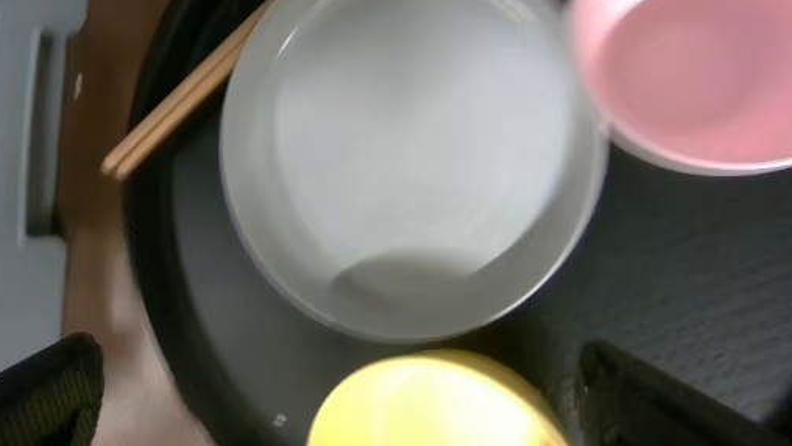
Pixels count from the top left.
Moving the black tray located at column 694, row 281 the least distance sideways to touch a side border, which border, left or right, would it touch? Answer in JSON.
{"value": "right"}
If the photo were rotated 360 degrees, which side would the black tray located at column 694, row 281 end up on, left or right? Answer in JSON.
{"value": "right"}
